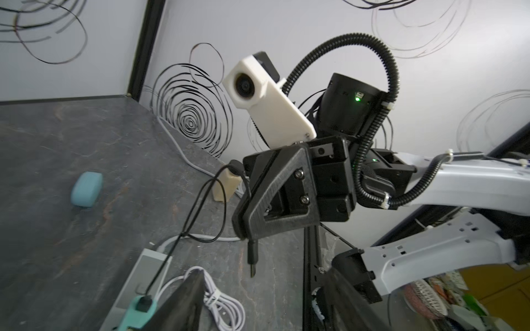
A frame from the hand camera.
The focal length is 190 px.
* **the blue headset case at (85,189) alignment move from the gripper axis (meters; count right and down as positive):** [-0.279, 0.072]
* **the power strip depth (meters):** 0.251
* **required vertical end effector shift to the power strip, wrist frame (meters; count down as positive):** 0.146
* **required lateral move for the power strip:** left
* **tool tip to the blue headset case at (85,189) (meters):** 0.342
